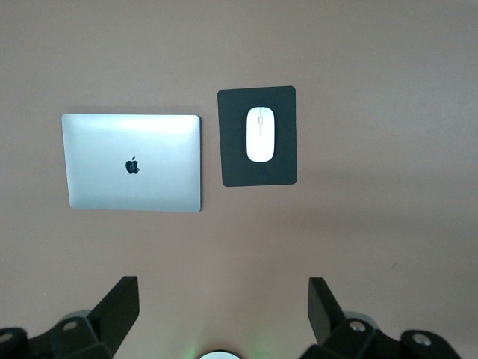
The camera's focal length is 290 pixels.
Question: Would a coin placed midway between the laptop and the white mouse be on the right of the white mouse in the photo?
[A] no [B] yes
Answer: [A] no

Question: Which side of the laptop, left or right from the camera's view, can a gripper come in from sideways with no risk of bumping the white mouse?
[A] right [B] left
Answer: [B] left

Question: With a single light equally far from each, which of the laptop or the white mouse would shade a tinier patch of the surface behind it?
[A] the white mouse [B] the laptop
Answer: [A] the white mouse

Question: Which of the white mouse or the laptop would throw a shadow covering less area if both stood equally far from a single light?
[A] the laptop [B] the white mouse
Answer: [B] the white mouse

